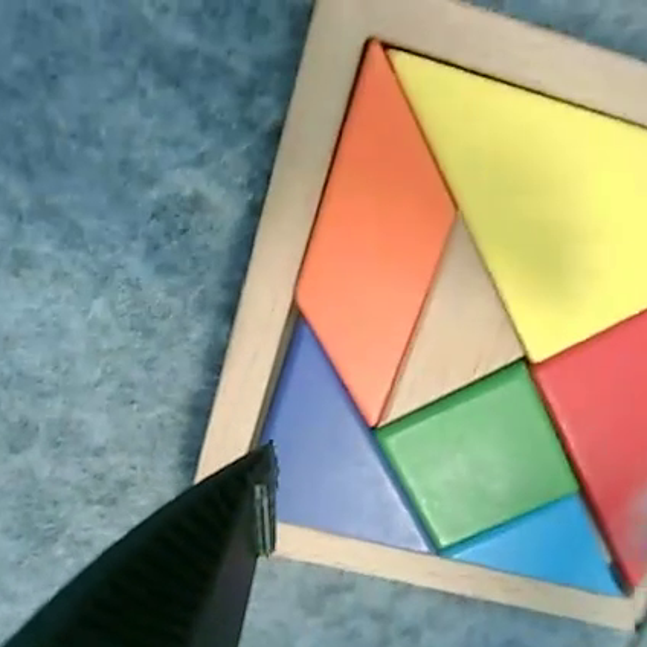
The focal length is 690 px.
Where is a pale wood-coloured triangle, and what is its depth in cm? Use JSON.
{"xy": [463, 328], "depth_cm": 14.3}
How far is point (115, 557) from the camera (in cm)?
9.8
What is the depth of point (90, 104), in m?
0.134
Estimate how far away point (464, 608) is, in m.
0.181
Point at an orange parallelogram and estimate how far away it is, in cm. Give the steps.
Position in the image: (377, 258)
Endpoints: (316, 216), (442, 253)
Size in the image = √((442 − 316)² + (253 − 216)²) = 131 px
Physical size ≈ 2.6 cm
Distance = focal length × physical size / size in the image = 690 × 2.6 / 131 = 13.7 cm
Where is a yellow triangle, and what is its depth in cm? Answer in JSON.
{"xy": [569, 199], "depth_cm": 13.4}
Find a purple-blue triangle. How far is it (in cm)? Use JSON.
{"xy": [330, 466], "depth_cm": 15.5}
